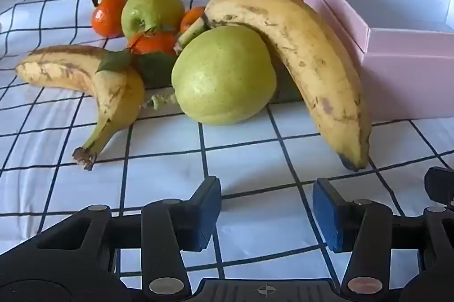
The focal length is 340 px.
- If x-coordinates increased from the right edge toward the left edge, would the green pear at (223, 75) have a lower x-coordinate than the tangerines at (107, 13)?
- yes
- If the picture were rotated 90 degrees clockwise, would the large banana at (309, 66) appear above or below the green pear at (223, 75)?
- below
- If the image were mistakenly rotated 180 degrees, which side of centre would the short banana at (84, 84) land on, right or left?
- right
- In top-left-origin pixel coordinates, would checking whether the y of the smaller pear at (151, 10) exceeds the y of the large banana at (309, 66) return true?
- no
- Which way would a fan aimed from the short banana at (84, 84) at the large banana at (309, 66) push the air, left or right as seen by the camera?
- right
